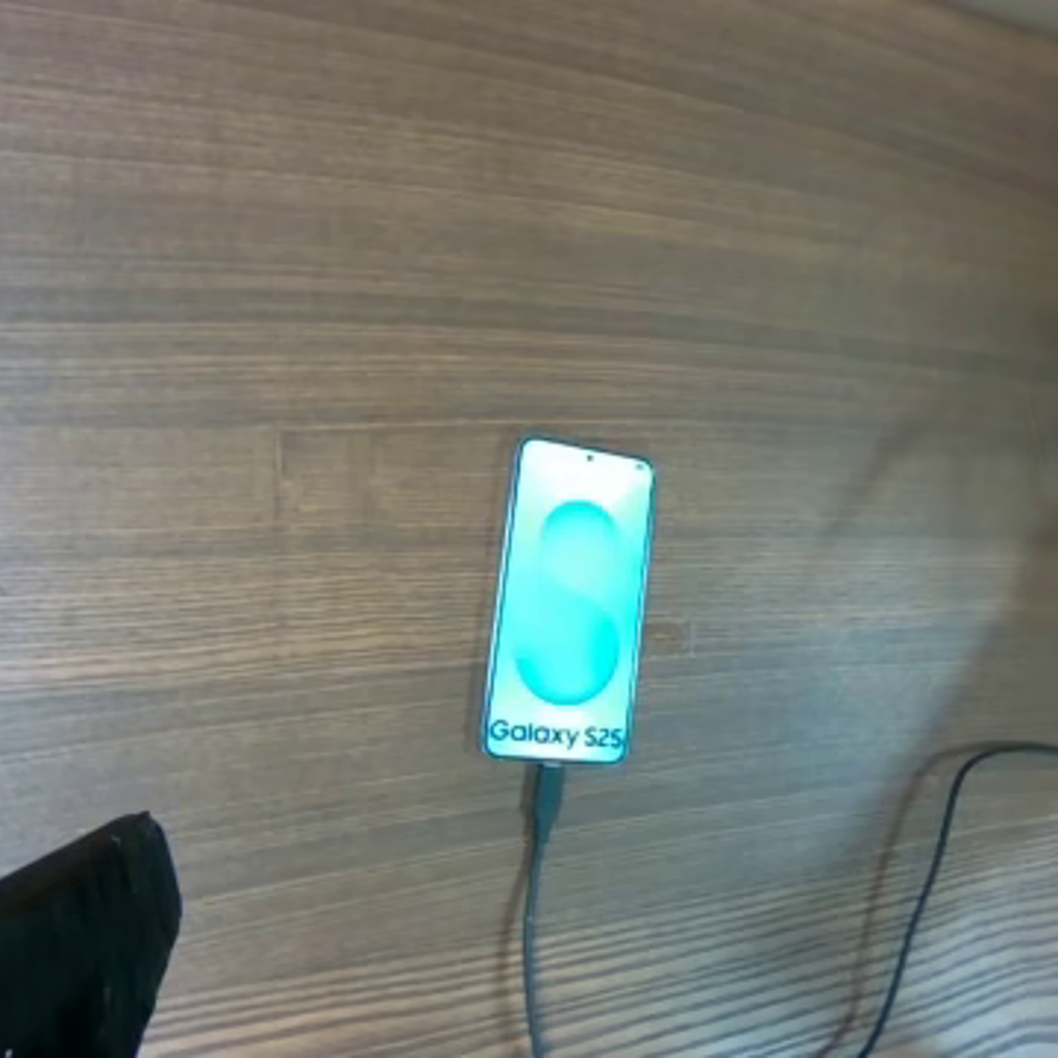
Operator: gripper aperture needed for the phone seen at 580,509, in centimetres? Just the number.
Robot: 6.9
